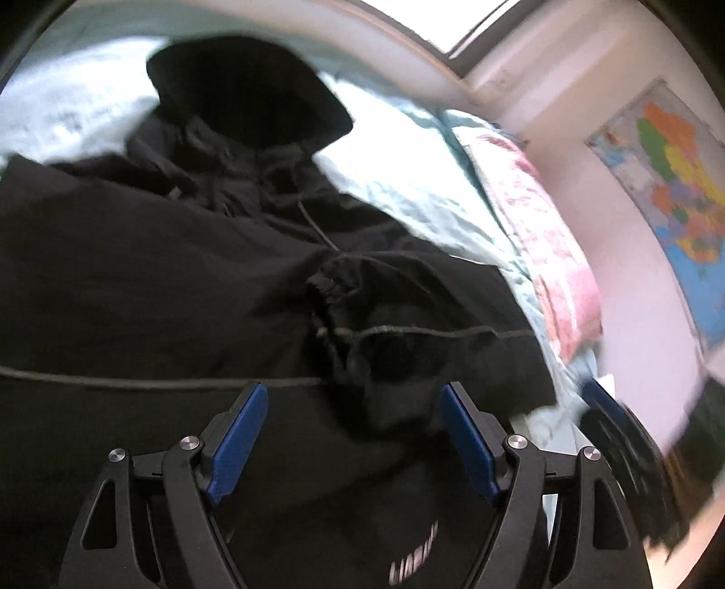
Estimate depth: the spot at pixel [419, 195]. Answer in m. Answer in JSON.
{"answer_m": 0.452}
Estimate the distance between the camera and the spot at pixel [358, 543]. Answer in m. Answer in JSON.
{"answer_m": 0.134}
Depth estimate for the spot at pixel [558, 383], please. Answer in m. Answer in JSON.
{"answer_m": 0.449}
Taking depth into account, what's the distance between the spot at pixel [336, 464] and the spot at pixel [524, 426] (m)? Answer in JSON.
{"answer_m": 0.299}
Tell me which of the spot at pixel [456, 403] and the spot at pixel [339, 380] sits nearer to the lens. Answer in JSON.
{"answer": "spot at pixel [456, 403]"}
